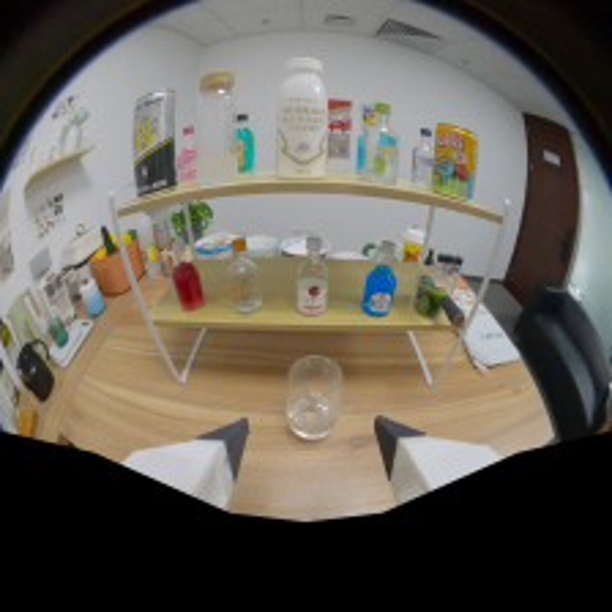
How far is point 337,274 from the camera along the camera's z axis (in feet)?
1.330

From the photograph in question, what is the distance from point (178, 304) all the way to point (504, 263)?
321.5cm

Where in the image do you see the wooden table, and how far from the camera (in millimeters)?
(165,397), 364 millimeters

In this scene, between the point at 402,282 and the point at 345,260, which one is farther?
the point at 345,260

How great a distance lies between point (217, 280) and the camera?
0.389 m

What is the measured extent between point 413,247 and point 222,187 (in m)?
0.641

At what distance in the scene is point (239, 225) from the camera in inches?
79.49

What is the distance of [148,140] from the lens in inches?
6.46

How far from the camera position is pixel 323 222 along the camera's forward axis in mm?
2003

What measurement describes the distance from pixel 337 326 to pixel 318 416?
0.375 ft

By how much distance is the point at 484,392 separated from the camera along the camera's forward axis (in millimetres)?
366

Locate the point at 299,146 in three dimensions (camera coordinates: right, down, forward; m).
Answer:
(-0.007, -0.152, 0.187)

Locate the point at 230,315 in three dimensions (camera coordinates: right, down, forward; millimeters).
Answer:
(-101, 11, 311)

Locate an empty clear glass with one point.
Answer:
(315,397)

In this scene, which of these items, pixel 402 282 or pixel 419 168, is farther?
pixel 402 282

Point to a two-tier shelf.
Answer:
(307, 192)

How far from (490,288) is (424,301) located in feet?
8.977

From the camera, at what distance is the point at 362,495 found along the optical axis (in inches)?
9.63

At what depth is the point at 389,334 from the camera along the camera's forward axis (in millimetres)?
516

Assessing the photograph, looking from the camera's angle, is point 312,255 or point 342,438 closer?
point 312,255
